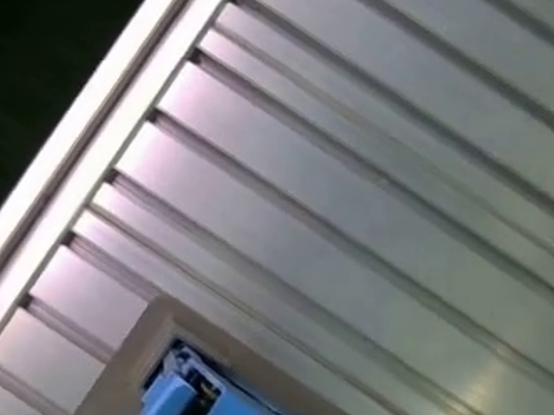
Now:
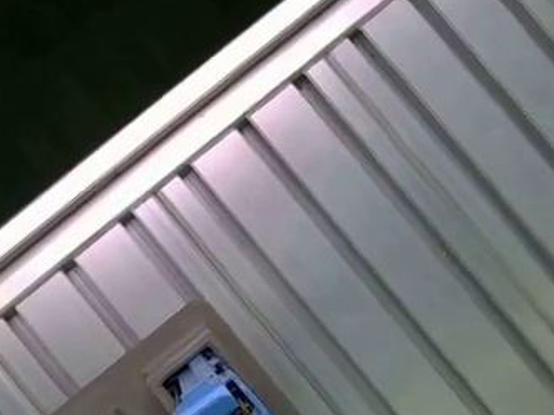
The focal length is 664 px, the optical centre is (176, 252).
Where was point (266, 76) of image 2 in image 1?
[163, 59]
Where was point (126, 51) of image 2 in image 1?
[46, 71]
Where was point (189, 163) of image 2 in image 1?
[113, 166]
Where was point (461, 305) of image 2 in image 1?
[413, 225]
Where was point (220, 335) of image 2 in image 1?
[187, 324]
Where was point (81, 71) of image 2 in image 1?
[8, 103]
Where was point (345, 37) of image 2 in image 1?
[227, 1]
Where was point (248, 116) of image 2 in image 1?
[156, 104]
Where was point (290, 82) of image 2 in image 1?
[187, 60]
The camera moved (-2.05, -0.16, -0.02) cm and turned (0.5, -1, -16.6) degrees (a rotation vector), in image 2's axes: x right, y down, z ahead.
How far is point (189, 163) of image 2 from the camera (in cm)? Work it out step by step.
In image 1: (113, 166)
Lens distortion: small
Without the rotation = (113, 166) rotated by (-0.5, 1, 16.6) degrees = (151, 159)
Parallax in x = 151 − 189 = -38 px
Pixels from centre = 151 − 176 = -25 px
Depth = (focal length × move right − pixels from centre × move ahead) ÷ parallax = (664 × (-2.05) − (-25) × (-0.02)) ÷ (-38) = (-1361.2 − 0.5) ÷ (-38) = -1361.7 ÷ (-38) = 35.8 cm
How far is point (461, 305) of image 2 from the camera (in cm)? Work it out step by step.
In image 1: (413, 225)
Lens distortion: small
Without the rotation = (413, 225) rotated by (-0.5, 1, 16.6) degrees = (423, 302)
Parallax in x = 423 − 461 = -38 px
Pixels from centre = 423 − 176 = 247 px
Depth = (focal length × move right − pixels from centre × move ahead) ÷ parallax = (664 × (-2.05) − 247 × (-0.02)) ÷ (-38) = (-1361.2 − (-4.94)) ÷ (-38) = -1356.26 ÷ (-38) = 35.7 cm
